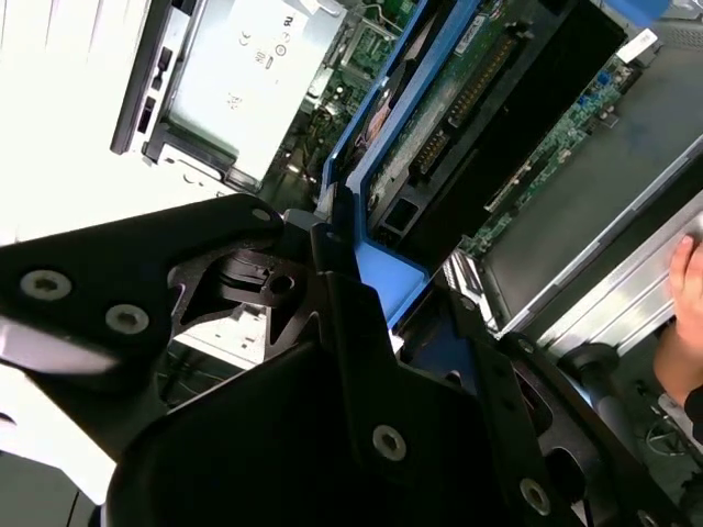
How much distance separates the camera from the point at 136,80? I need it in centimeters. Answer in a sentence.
The camera is separated from the point at 136,80 by 27.3 centimeters.
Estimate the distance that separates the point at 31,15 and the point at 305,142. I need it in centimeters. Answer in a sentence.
As the crow flies, the point at 31,15 to the point at 305,142 is 28.2 centimeters.
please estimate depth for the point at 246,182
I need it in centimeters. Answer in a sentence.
From the viewpoint of this photo, the point at 246,182 is 31.9 centimeters away.
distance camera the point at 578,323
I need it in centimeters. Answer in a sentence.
The camera sees the point at 578,323 at a depth of 56.8 centimeters.
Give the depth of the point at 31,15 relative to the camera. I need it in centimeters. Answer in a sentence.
Seen from the camera, the point at 31,15 lies at a depth of 40.8 centimeters.
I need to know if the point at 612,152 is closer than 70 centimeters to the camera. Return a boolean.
true
